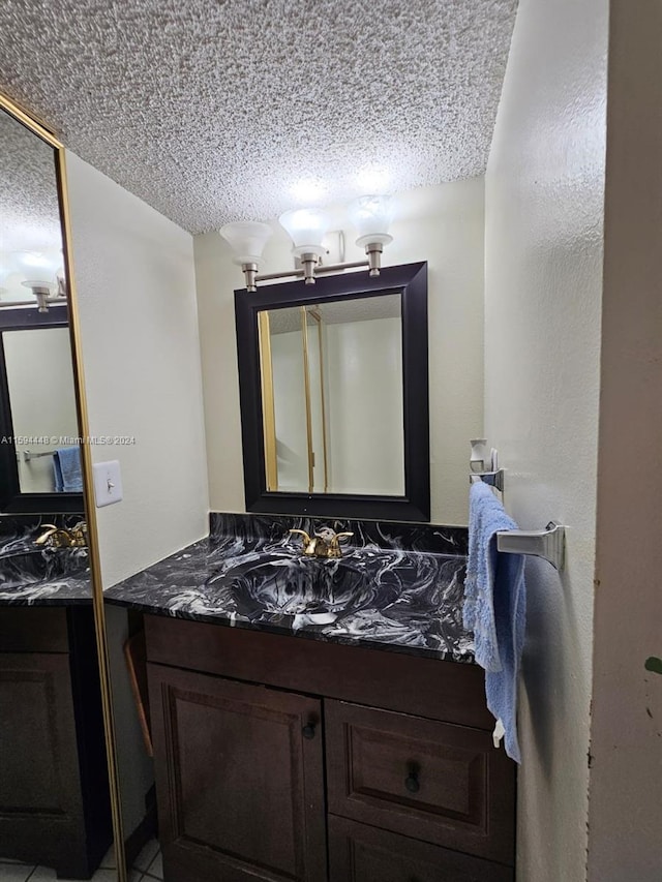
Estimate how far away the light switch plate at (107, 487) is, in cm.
108.7
